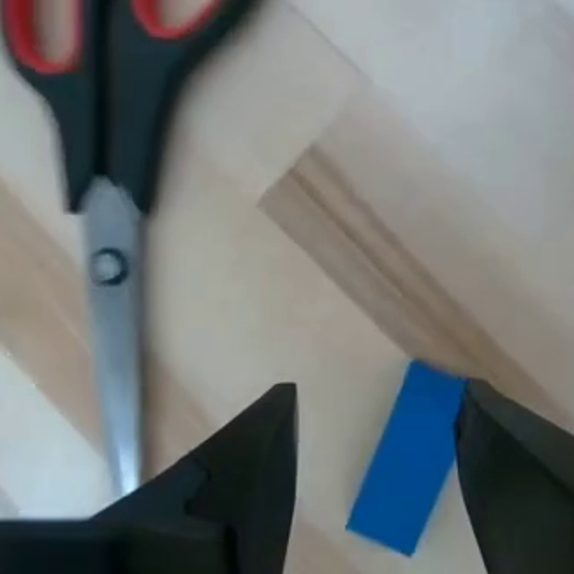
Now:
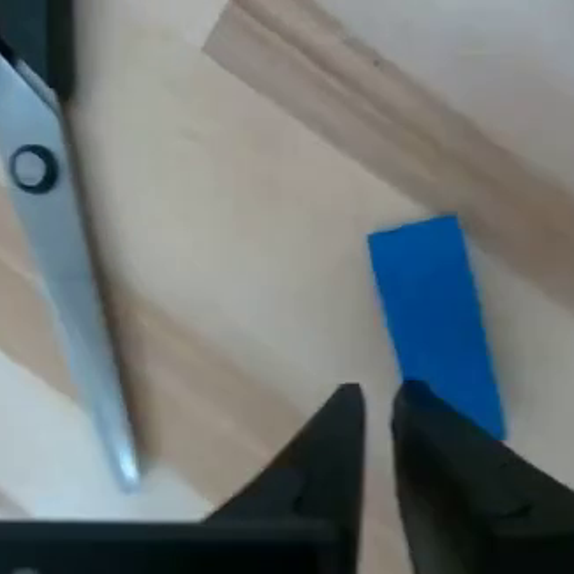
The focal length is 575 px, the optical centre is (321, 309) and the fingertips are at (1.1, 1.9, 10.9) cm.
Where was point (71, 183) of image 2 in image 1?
[136, 283]
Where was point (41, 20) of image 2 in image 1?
[142, 154]
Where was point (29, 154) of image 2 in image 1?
[108, 255]
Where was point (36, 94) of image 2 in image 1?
[125, 209]
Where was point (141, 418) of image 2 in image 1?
[150, 471]
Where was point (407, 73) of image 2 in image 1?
[410, 252]
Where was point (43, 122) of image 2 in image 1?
[124, 232]
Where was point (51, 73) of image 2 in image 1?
[141, 198]
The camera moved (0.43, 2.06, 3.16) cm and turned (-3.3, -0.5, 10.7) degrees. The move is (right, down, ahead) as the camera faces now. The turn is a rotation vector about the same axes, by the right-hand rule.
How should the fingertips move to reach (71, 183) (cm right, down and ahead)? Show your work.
Match in image 1: (136, 283)
Lens distortion: small
With the camera's turn undone = (136, 283) rotated by (3.3, 0.5, -10.7) degrees = (136, 284)
Shift in y = 284 - 183 = 101 px
Pixels from centre = 284 - 309 = -25 px
Depth = (focal length × move down - pixels from centre × move ahead) / shift = (575 × 2.06 - (-25) × 3.16) / 101 = (1184.5 - (-79)) / 101 = 1263.5 / 101 = 12.5 cm
Right of the camera = (x - centre x) × depth / focal length = (71 - 321) × 12.5 / 575 = -5.4 cm
Down from the camera = (y - centre y) × depth / focal length = (183 - 309) × 12.5 / 575 = -2.7 cm
Offset = (right, down, depth) - fingertips = (-5.4, -2.7, 12.5) - (1.1, 1.9, 10.9) = (-6.5, -4.6, 1.6) cm
Between the fingers? no
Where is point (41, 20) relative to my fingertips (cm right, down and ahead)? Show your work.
Match in image 1: (142, 154)
Lens distortion: small
With the camera's turn undone = (142, 154) rotated by (3.3, 0.5, -10.7) degrees = (116, 155)
Shift in y = 155 - 20 = 135 px
Pixels from centre = 155 - 309 = -154 px
Depth = (focal length × move down - pixels from centre × move ahead) / shift = (575 × 2.06 - (-154) × 3.16) / 135 = (1184.5 - (-486.64)) / 135 = 1671.14 / 135 = 12.4 cm
Right of the camera = (x - centre x) × depth / focal length = (41 - 321) × 12.4 / 575 = -6.0 cm
Down from the camera = (y - centre y) × depth / focal length = (20 - 309) × 12.4 / 575 = -6.2 cm
Offset = (right, down, depth) - fingertips = (-6.0, -6.2, 12.4) - (1.1, 1.9, 10.9) = (-7.1, -8.1, 1.5) cm
Between the fingers? no
